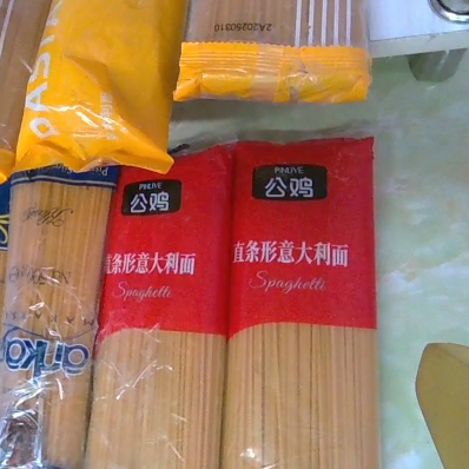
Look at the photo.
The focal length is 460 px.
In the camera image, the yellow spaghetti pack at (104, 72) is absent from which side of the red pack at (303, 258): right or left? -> right
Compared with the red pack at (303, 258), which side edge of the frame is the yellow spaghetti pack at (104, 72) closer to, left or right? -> left
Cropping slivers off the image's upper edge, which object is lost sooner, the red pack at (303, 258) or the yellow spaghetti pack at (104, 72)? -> the yellow spaghetti pack
